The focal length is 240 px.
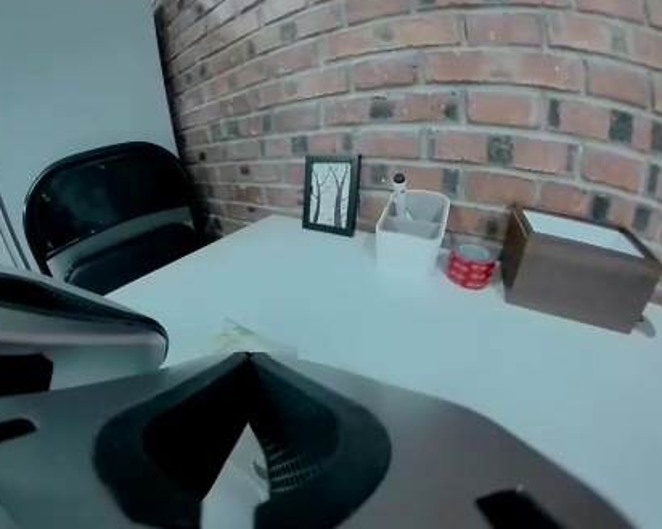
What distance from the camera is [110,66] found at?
306mm

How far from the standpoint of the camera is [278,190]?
21.59 inches

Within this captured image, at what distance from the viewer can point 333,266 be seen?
384 mm

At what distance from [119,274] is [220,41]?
0.64 meters

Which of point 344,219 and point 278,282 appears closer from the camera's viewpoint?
point 278,282

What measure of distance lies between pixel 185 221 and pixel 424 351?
65.6 centimetres

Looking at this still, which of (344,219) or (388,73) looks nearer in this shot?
(388,73)

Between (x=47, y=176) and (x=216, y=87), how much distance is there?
461 mm

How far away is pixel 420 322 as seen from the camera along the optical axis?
0.933 feet

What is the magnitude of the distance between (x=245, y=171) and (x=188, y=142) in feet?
0.87

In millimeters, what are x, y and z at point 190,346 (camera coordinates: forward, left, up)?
(236, 151, -97)

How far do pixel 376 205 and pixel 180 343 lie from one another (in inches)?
15.51

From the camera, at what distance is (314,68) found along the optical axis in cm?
37.4

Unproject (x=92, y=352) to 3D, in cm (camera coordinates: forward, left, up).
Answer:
(5.6, 7.9, -3.5)

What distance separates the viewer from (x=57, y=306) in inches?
2.51

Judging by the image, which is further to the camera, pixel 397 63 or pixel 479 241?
pixel 479 241

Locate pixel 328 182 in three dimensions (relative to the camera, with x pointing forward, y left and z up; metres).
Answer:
(0.456, 0.000, 0.156)

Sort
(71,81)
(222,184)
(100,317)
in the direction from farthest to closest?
1. (222,184)
2. (71,81)
3. (100,317)

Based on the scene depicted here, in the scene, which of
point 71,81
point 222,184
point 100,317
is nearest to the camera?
point 100,317

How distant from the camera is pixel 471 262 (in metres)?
0.32

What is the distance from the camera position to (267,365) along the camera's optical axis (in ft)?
0.32

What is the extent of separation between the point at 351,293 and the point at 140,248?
52.7 cm

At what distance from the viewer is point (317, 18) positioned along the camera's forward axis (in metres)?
0.32
